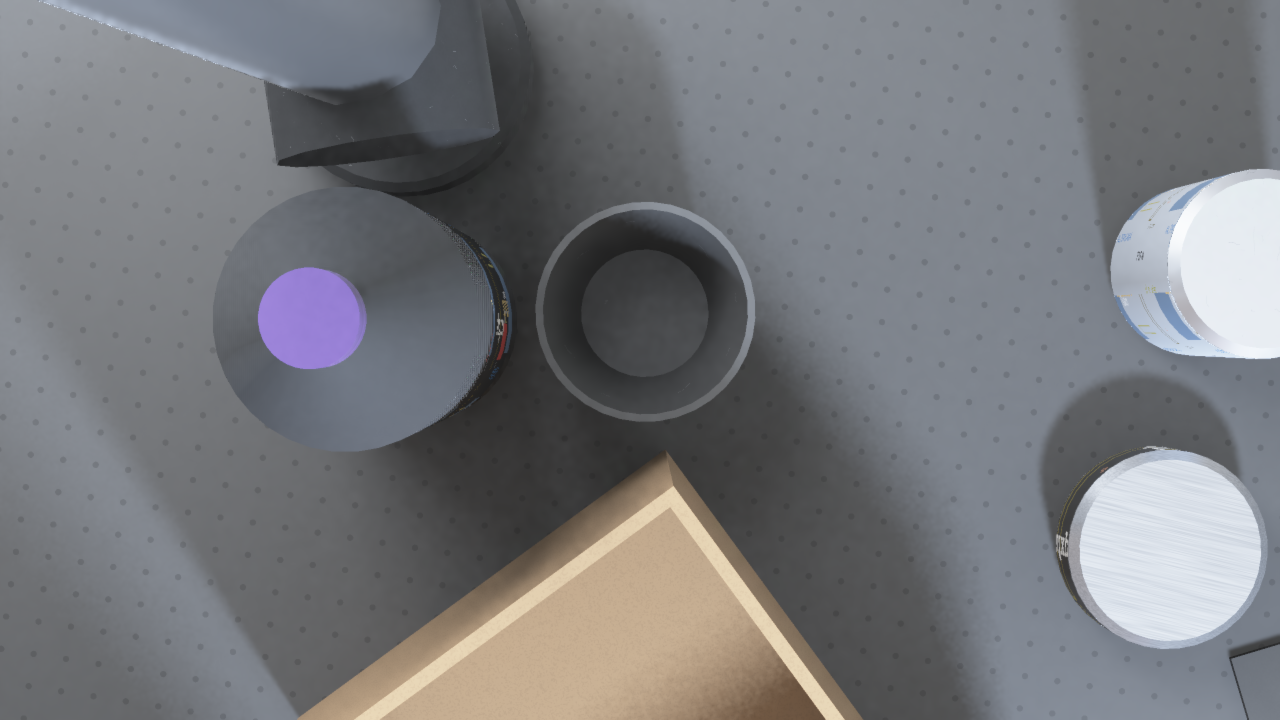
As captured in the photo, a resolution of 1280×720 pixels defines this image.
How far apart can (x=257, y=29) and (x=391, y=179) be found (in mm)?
312

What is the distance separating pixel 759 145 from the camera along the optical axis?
3.101 ft

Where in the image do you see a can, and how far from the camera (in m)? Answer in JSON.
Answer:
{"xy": [1205, 267], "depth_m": 0.836}

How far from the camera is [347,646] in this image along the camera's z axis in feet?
3.111

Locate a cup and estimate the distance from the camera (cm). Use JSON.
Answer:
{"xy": [645, 311], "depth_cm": 94.2}

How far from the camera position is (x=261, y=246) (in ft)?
2.277

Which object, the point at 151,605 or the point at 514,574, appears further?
the point at 151,605

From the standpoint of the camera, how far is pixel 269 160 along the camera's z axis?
0.945 m

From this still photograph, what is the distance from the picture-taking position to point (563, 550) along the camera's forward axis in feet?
2.615

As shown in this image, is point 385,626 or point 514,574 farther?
point 385,626

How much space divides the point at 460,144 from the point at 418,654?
19.8cm

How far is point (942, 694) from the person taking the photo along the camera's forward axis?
949 mm

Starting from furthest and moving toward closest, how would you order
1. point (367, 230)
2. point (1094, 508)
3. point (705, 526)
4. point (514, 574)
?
point (1094, 508)
point (514, 574)
point (705, 526)
point (367, 230)

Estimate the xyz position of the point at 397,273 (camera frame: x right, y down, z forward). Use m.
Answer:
(-0.076, -0.027, 0.679)

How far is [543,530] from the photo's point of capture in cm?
94.8

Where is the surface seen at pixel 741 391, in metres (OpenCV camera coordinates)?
(0.045, 0.014, 0.947)

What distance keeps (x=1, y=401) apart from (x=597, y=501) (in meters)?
0.266

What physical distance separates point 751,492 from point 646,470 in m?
0.067

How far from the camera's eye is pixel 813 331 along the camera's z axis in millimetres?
946
